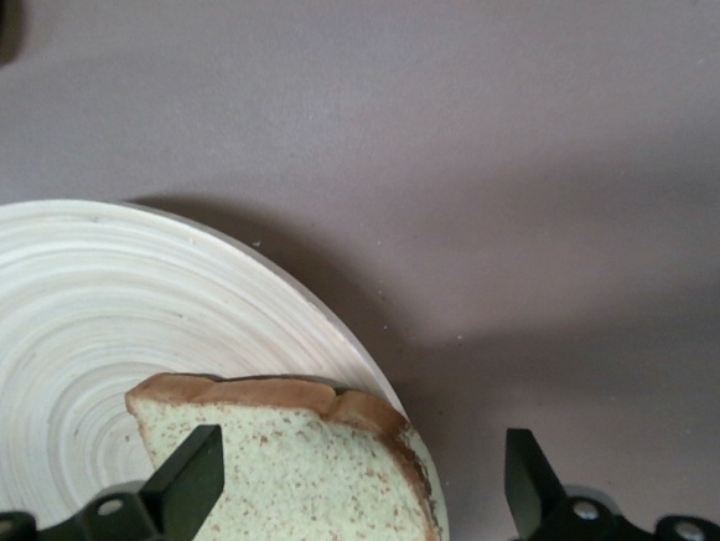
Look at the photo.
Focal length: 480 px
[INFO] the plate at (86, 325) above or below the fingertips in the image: Above
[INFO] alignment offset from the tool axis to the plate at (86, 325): 14 cm to the left / 2 cm up
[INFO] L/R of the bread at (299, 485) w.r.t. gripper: Left
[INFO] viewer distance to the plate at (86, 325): 23 cm
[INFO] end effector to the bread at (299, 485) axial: 3 cm
